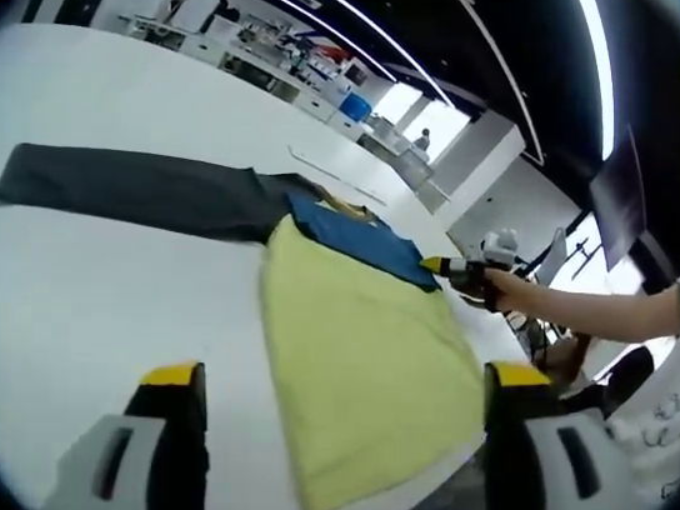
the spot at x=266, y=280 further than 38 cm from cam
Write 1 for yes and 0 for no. 0
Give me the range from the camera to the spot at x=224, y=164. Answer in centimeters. Approximately 32.3 cm
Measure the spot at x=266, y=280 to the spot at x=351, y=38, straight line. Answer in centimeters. Approximately 756.0 cm
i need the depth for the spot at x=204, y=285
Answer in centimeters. Approximately 18.4 cm
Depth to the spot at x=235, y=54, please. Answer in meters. Approximately 1.686 m
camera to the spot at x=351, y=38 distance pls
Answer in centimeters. Approximately 516.8 cm
